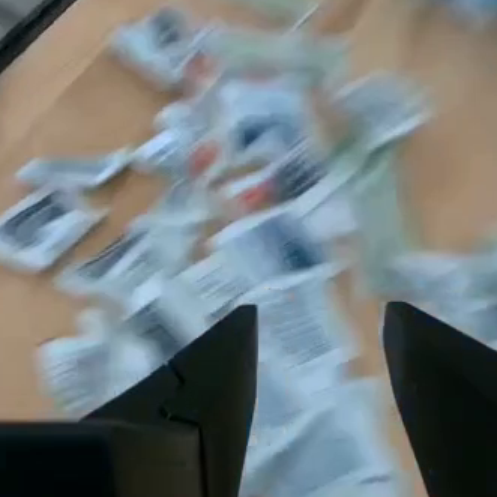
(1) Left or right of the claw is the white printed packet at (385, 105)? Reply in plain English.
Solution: Should be right.
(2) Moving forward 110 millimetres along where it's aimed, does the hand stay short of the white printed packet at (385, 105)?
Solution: Yes.
